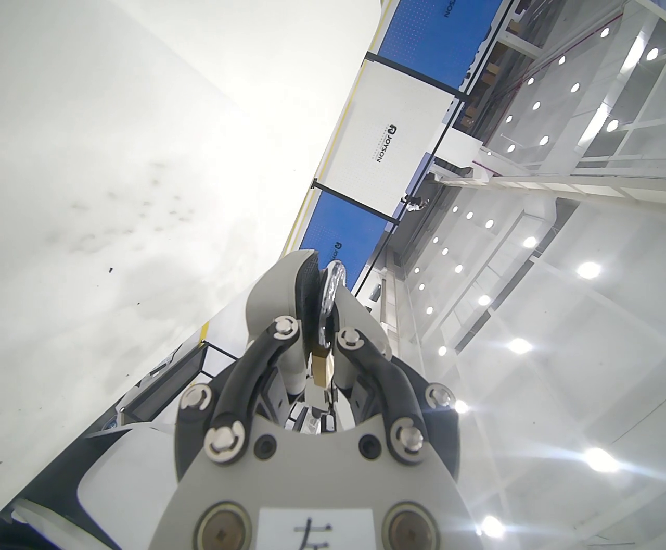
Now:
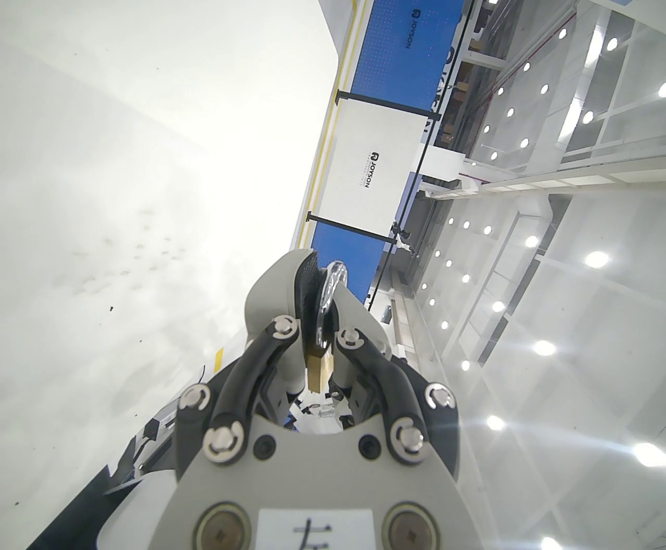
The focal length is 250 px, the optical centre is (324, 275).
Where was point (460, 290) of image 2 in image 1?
[450, 279]
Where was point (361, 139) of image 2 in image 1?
[381, 109]
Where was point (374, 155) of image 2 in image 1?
[392, 128]
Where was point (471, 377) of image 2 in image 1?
[445, 363]
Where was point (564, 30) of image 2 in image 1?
[607, 29]
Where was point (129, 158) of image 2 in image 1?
[144, 98]
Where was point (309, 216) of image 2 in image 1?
[314, 184]
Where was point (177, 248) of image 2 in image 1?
[186, 209]
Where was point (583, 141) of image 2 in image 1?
[602, 149]
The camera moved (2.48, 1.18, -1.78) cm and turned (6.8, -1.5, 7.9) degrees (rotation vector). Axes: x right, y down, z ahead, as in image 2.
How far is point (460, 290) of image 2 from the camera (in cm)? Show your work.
In image 1: (450, 279)
Lens distortion: small
With the camera's turn undone = (450, 279) rotated by (-6.8, 1.5, -7.9) degrees = (460, 291)
Parallax in y = 291 - 290 = 1 px, too small to triangulate
Depth by eye: about 852.8 cm
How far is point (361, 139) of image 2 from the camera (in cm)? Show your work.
In image 1: (381, 109)
Lens distortion: small
With the camera's turn undone = (381, 109) rotated by (-6.8, 1.5, -7.9) degrees = (364, 142)
Parallax in x = 364 - 361 = 3 px, too small to triangulate
Depth by eye: about 296.2 cm
